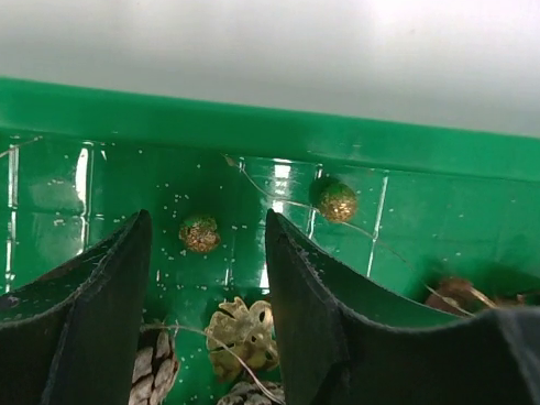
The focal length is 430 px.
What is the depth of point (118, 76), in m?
0.151
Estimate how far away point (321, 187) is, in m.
0.163
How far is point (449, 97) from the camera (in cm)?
16.6
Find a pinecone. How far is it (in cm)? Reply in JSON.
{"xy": [246, 404], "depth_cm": 15.7}
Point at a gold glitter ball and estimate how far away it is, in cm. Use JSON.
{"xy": [200, 237], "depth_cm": 15.3}
